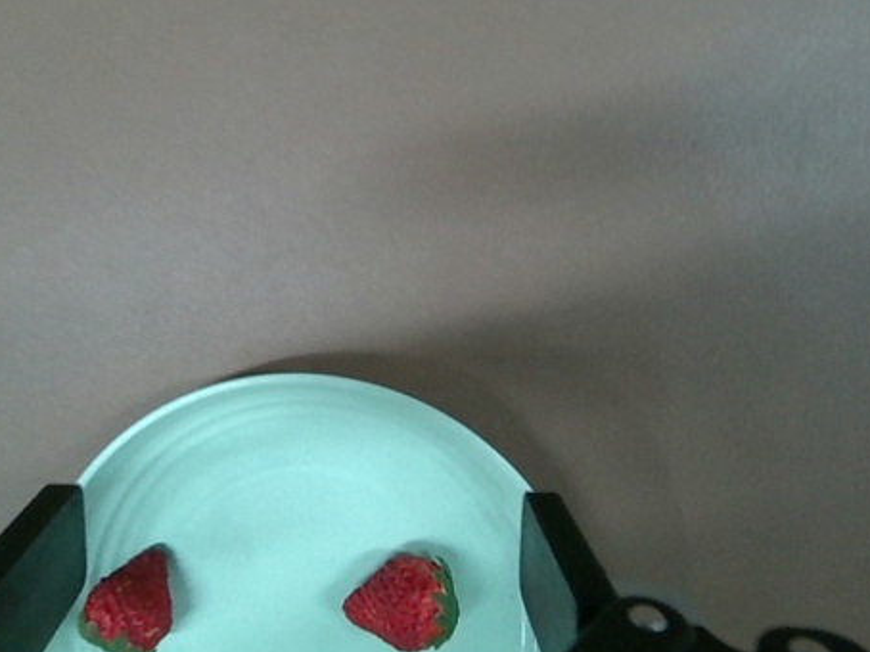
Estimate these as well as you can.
**Camera stays still; the plate at (278, 484) moves. Right or left to be horizontally centred? Format: JSON**
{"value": "right"}

**Should the strawberry at (407, 606) go down or up in the frame in order to reach the plate at (278, 484)? Format: JSON**
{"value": "up"}

**For grasp planning: is the width of the strawberry at (407, 606) less than 0.02 m? Format: JSON**
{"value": false}

